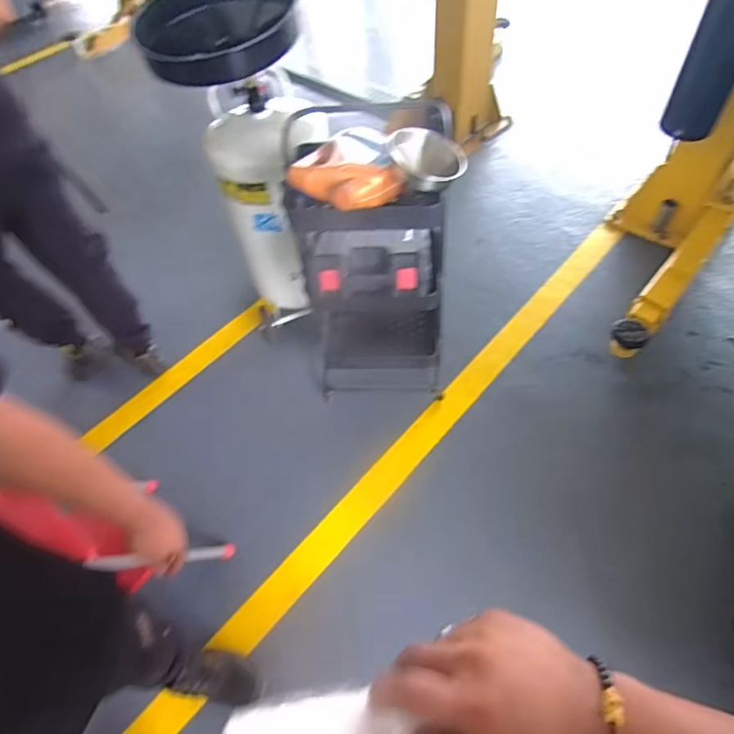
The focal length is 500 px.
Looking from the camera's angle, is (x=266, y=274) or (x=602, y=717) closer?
(x=602, y=717)

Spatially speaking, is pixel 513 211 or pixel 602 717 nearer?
pixel 602 717

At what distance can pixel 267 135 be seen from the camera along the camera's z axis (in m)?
1.488

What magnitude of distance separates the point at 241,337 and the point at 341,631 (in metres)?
1.039

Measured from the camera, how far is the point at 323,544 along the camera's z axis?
1.608 m

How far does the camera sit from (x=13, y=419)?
526 mm

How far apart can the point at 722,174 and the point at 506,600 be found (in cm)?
169.5

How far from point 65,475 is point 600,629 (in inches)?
61.23

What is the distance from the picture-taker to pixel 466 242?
2216 mm

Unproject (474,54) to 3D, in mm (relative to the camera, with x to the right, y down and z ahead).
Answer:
(471, -1367, 2204)

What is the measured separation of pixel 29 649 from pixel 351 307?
131.3cm

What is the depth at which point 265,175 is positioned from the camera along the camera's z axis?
1503mm

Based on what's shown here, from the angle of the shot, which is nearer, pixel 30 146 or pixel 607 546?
pixel 30 146

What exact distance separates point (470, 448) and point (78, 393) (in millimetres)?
1420

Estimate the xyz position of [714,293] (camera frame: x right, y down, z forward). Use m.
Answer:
(1.263, -0.266, 1.830)

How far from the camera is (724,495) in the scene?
1.464 metres

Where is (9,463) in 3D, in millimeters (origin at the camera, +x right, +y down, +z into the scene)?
(-378, 102, 533)

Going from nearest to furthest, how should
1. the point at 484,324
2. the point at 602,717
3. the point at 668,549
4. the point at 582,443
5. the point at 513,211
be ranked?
the point at 602,717, the point at 668,549, the point at 582,443, the point at 484,324, the point at 513,211

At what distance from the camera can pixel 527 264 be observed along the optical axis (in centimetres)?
201.5

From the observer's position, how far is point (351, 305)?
175.8 cm

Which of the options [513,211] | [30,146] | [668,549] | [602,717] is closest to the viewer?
[602,717]

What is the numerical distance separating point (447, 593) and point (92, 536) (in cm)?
109.1

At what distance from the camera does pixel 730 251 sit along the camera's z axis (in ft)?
6.465
